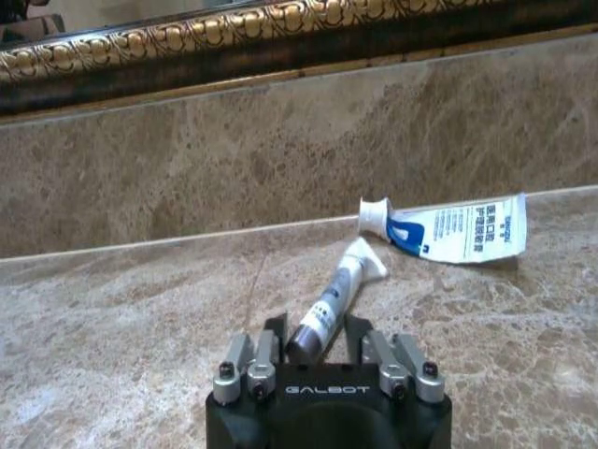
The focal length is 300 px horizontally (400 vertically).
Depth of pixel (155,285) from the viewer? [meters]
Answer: 0.303 m.
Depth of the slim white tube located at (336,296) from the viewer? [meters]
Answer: 0.227 m.
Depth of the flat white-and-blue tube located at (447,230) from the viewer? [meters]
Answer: 0.288 m.
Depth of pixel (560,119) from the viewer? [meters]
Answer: 0.325 m.
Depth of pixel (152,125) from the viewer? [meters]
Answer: 0.337 m.
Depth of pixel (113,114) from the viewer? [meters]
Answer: 0.334 m.
